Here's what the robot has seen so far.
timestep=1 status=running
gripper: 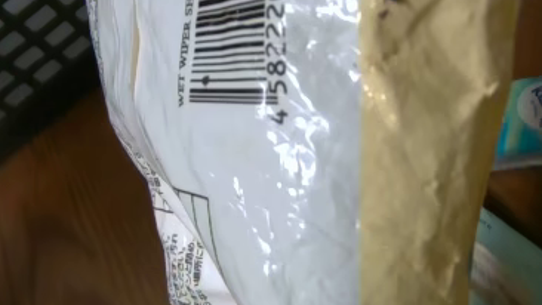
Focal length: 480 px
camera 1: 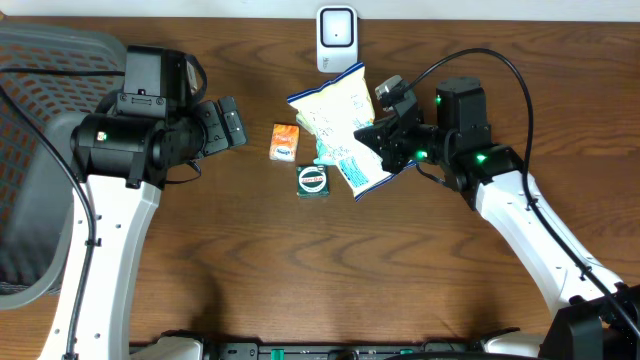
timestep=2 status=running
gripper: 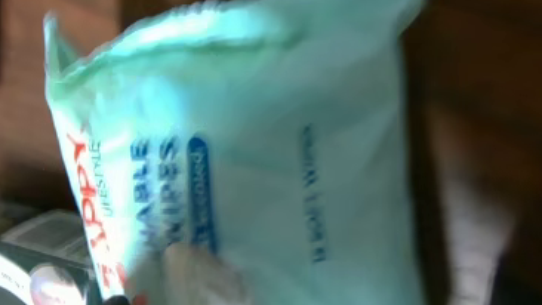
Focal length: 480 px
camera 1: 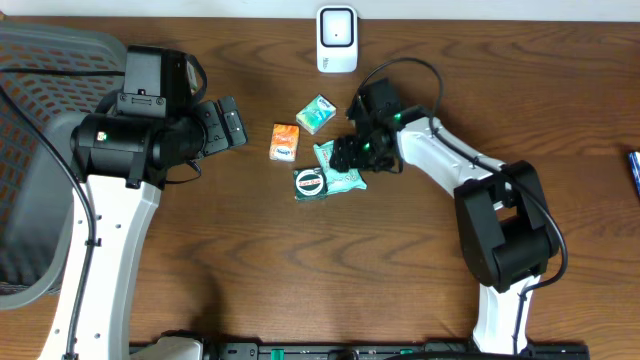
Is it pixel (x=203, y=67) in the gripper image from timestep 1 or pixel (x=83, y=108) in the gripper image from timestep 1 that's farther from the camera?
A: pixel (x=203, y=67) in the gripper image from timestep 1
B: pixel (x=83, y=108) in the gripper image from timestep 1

B: pixel (x=83, y=108) in the gripper image from timestep 1

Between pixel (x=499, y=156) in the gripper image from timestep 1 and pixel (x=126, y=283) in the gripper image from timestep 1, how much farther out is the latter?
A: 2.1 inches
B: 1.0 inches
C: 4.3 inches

C: 4.3 inches

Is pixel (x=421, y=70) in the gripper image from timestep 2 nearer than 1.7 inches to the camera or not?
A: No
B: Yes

A: No

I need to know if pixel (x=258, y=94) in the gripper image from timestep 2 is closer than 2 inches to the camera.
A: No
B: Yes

A: No

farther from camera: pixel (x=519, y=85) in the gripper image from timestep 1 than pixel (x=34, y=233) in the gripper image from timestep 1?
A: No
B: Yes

A: No

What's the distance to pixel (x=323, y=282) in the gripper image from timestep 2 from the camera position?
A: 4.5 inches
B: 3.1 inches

B: 3.1 inches

